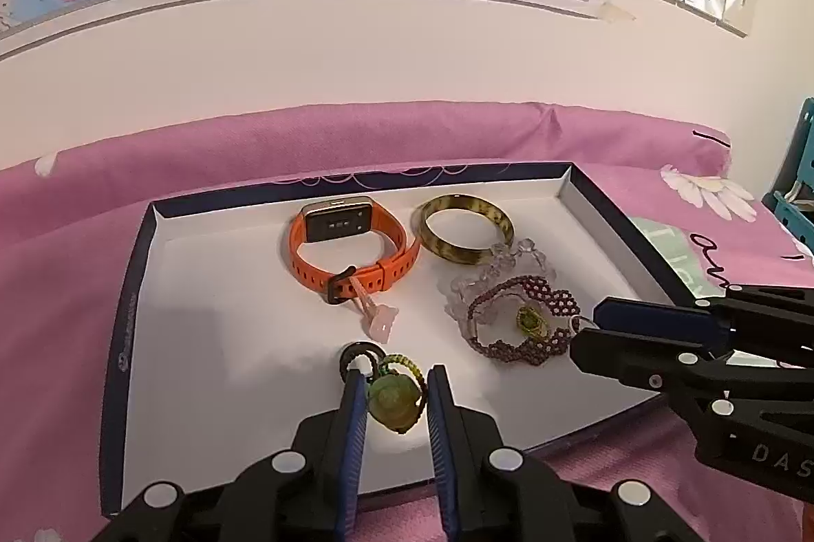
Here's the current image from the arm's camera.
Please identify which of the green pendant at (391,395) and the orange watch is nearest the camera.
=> The green pendant.
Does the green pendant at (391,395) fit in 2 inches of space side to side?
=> Yep.
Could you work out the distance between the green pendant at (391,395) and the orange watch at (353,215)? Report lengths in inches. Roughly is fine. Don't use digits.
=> Six inches.
